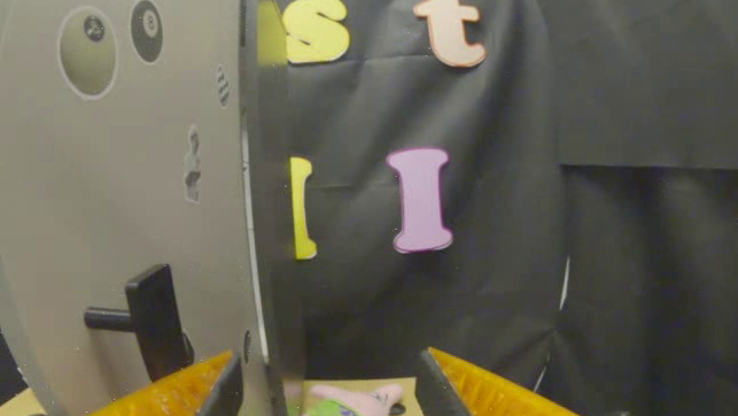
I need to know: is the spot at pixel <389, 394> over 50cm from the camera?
Yes.

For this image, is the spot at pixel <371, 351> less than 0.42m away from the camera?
No.

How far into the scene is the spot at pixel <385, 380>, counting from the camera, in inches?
36.1in.

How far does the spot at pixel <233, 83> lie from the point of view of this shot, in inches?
15.4in.

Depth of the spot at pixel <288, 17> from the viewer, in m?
0.887m.

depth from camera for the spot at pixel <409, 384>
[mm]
888mm.

